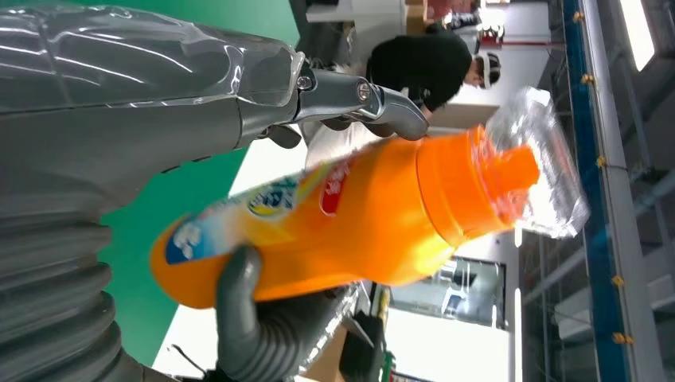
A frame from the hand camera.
> Where along the depth axis is the spot at (x=483, y=66), counting from the camera?
6.3 feet
> i need the depth for the spot at (x=484, y=63)
6.3 feet
